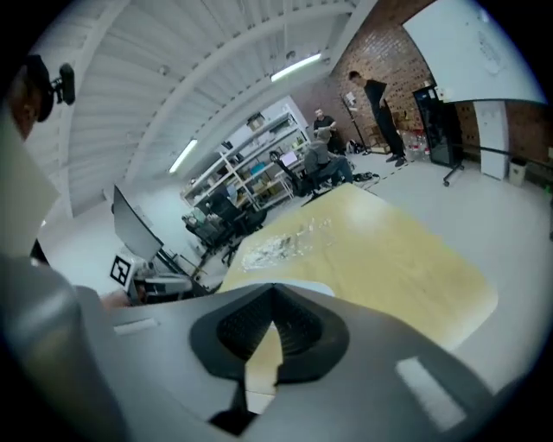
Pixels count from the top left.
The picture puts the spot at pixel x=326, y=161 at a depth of 1.70 m.
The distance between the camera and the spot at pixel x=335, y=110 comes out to 3.49 m.
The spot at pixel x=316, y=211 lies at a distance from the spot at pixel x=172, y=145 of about 3.94 m.
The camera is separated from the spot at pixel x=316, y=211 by 0.49 m.
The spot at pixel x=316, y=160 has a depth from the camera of 1.74 m.
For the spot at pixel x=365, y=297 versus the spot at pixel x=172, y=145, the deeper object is the spot at pixel x=172, y=145.
